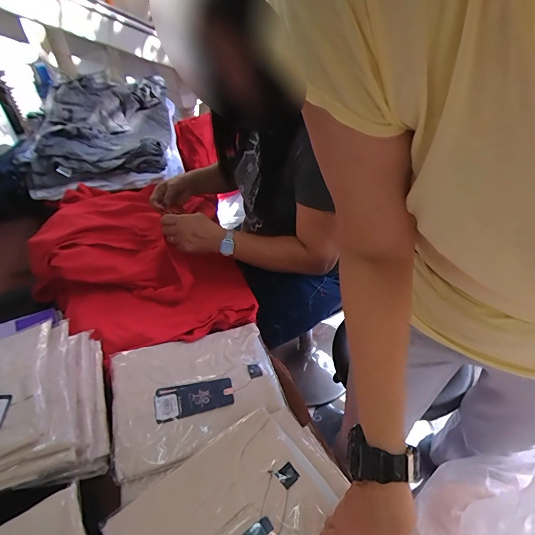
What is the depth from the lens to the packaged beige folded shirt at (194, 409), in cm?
59.0
